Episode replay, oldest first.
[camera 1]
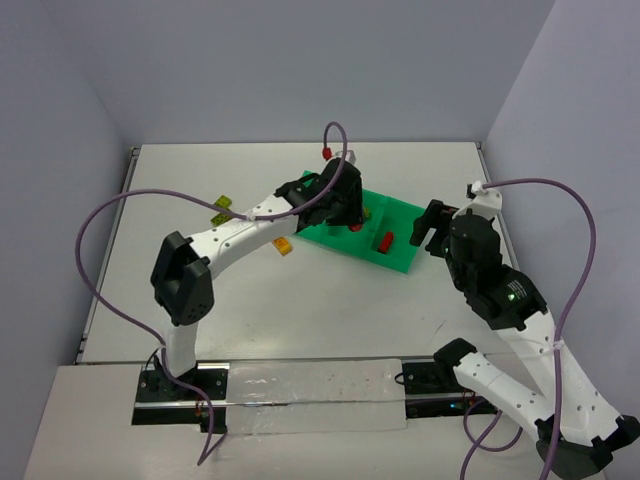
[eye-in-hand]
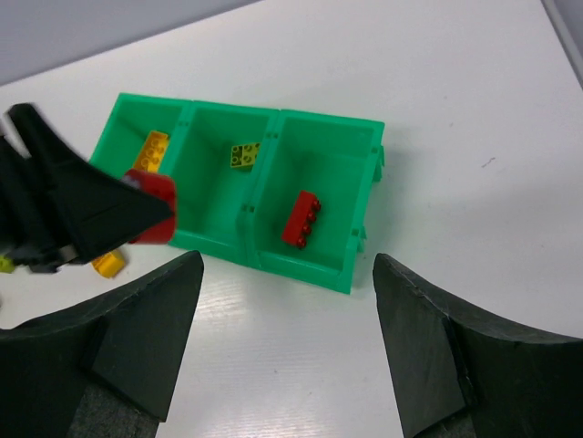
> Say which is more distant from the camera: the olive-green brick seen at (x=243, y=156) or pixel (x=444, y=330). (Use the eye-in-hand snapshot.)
the olive-green brick seen at (x=243, y=156)
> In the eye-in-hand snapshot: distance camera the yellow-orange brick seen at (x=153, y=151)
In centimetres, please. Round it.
50 cm
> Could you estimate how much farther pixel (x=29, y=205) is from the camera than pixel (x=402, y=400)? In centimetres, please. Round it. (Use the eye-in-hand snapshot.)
9 cm
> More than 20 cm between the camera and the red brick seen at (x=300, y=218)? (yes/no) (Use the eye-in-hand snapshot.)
yes
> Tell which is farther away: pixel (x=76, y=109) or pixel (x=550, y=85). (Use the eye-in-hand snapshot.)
pixel (x=76, y=109)
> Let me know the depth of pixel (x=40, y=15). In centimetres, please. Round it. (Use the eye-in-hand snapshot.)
59 cm
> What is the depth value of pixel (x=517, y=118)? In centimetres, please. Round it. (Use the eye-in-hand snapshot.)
42 cm
